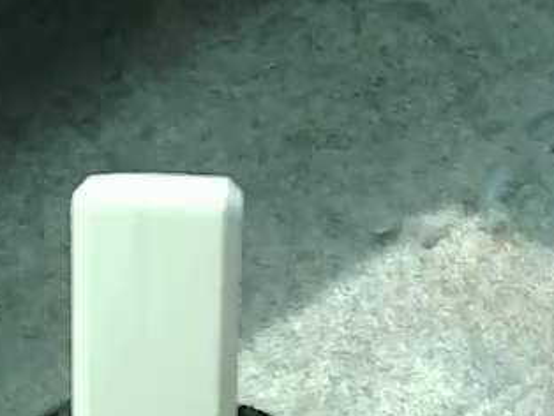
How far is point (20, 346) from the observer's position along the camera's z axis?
307 mm

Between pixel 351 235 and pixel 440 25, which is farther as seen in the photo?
pixel 440 25

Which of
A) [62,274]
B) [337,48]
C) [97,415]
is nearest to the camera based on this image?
[97,415]

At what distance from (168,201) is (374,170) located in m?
0.264

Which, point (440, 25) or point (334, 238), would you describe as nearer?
point (334, 238)

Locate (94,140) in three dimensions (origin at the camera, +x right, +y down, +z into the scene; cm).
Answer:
(-8.2, -3.1, 35.4)

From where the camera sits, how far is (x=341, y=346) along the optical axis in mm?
322

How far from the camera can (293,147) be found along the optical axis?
1.195ft

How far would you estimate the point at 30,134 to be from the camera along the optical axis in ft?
1.156

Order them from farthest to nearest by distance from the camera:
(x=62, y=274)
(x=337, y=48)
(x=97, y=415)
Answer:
(x=337, y=48)
(x=62, y=274)
(x=97, y=415)

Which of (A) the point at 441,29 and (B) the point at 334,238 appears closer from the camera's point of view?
(B) the point at 334,238

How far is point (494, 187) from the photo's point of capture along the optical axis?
36.6 centimetres

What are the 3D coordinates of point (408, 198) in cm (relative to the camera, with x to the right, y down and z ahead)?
(5.7, -0.4, 35.8)

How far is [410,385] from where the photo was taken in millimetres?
318

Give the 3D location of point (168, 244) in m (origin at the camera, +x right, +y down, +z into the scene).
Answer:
(-0.015, 0.005, 0.106)

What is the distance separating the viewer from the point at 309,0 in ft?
1.326

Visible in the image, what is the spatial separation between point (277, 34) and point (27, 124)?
0.127 meters

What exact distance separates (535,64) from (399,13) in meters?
0.069

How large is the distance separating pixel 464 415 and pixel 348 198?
0.104m

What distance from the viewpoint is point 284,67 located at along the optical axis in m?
0.384

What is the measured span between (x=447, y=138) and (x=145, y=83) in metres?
0.140

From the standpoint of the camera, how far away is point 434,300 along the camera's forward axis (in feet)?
1.104

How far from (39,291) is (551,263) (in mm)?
217
